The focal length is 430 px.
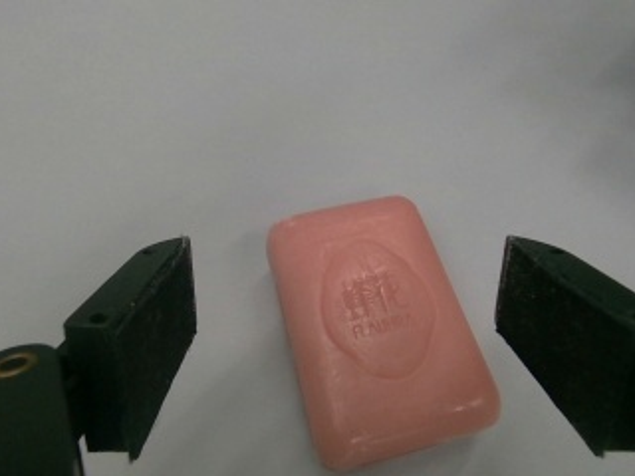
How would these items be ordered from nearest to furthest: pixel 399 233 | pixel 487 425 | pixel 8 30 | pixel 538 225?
pixel 487 425
pixel 399 233
pixel 538 225
pixel 8 30

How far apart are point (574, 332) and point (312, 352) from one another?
0.06 meters

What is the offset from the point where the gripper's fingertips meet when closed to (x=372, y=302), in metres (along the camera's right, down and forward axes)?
(0.010, 0.012, 0.012)

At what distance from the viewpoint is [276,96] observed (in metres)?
0.20

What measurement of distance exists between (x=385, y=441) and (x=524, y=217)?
0.11 m

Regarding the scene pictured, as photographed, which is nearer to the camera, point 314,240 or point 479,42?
point 314,240

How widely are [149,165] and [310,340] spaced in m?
0.11

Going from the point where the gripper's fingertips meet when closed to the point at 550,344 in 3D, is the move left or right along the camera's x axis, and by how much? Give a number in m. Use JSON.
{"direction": "right", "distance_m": 0.038}

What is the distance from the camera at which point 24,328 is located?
0.474 ft

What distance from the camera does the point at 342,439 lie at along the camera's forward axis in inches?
4.30

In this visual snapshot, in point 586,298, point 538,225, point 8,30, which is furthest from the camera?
point 8,30

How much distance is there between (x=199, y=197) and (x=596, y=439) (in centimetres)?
14.7

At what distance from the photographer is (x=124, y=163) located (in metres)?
0.18

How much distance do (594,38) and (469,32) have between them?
65 millimetres

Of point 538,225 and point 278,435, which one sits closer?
point 278,435

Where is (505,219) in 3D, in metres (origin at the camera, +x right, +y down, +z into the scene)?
(0.074, -0.007, 0.172)

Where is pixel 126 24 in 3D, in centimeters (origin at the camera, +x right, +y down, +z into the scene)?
(-10.4, -11.6, 22.8)

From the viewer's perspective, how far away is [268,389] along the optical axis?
138mm

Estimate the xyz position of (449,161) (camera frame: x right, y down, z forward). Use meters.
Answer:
(0.056, -0.033, 0.186)

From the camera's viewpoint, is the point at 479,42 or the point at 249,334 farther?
the point at 479,42

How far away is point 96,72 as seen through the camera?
20.8 centimetres

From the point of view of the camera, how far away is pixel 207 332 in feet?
0.48

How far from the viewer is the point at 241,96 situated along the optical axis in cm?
20.3

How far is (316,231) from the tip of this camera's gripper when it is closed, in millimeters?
26

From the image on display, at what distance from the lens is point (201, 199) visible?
173 millimetres

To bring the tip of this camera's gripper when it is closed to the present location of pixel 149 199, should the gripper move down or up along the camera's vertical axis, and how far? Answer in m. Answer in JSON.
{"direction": "up", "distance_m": 0.022}

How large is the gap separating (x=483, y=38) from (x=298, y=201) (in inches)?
5.57
